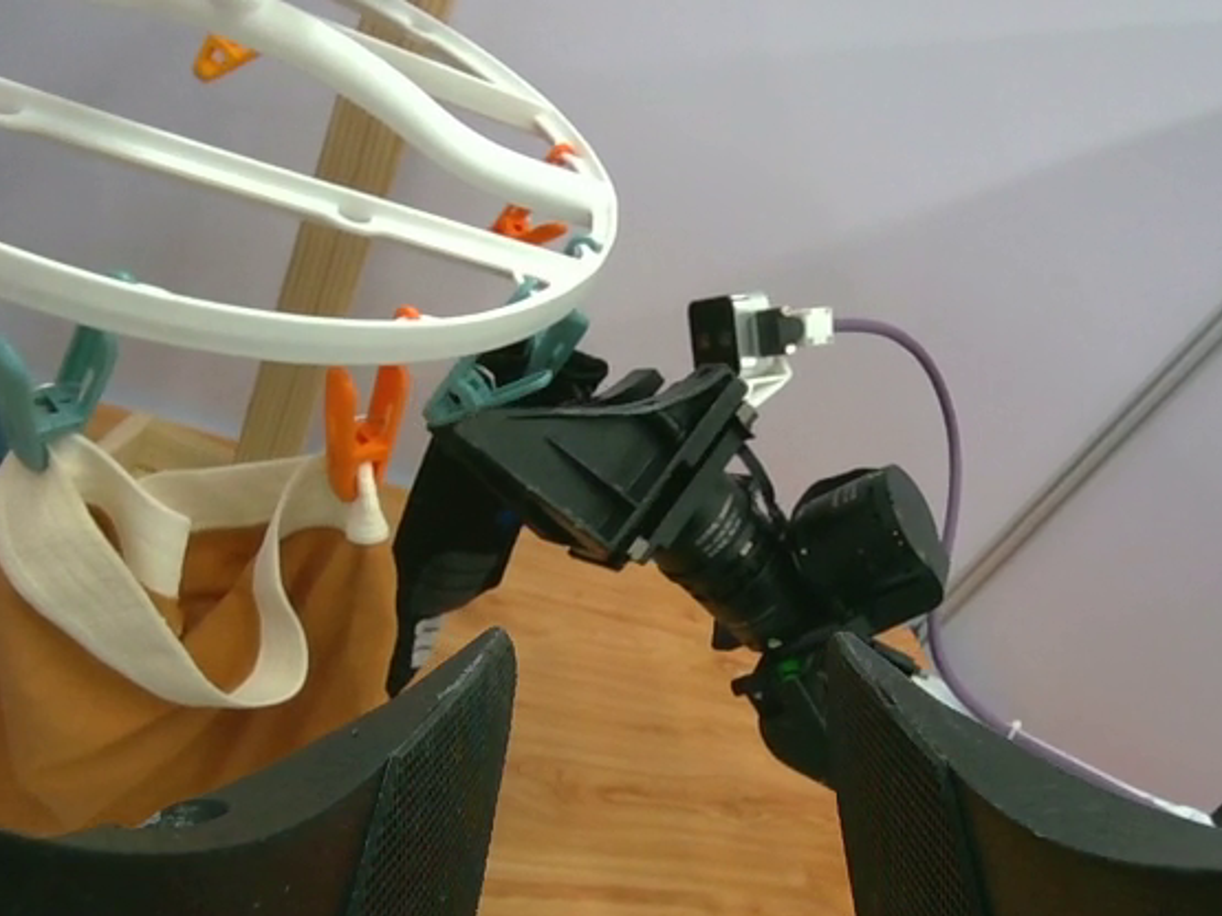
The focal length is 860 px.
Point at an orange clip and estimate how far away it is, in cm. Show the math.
Pixel: (359, 441)
Endpoints: (326, 433), (397, 433)
Apparent size = 397 - 326 = 71 px
Physical size ~ 2.3 cm
Depth = focal length * physical size / apparent size = 860 * 2.3 / 71 = 27.9 cm
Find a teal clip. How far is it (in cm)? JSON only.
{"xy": [36, 412], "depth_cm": 23.9}
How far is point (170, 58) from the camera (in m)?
0.625
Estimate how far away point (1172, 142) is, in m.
0.842
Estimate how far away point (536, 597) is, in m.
0.894
